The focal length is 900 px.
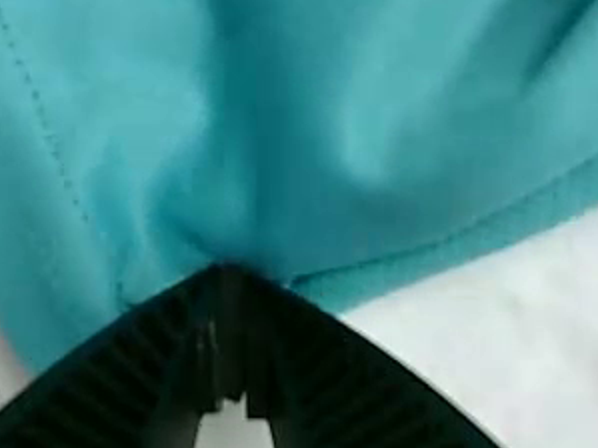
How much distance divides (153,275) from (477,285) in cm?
4.5

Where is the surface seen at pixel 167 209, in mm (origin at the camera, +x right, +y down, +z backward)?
(-19, -2, -127)

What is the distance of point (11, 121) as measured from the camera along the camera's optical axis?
0.124 metres

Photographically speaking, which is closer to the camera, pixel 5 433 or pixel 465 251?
pixel 5 433

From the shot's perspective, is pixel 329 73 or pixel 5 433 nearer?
pixel 5 433

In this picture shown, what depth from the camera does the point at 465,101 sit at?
0.385 feet

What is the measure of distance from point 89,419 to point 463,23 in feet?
0.217

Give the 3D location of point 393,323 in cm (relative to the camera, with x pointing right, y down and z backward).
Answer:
(1.3, 1.4, -12.8)

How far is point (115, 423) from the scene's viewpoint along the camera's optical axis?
0.099 meters

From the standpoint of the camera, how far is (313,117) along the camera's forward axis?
0.388ft

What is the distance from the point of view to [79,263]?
12.6cm

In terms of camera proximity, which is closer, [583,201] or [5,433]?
[5,433]

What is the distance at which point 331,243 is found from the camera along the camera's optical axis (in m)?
0.122

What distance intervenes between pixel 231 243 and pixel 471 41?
0.042m

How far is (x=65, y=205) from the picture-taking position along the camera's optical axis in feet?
0.411

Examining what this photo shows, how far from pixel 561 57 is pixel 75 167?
6.7 centimetres

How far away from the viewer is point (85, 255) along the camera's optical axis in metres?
0.126

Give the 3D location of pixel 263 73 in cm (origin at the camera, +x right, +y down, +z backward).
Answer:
(-0.5, -2.0, -12.1)

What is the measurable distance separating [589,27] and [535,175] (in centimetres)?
2.0

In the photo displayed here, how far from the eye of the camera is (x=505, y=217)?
121mm

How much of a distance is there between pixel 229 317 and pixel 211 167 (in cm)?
2.1
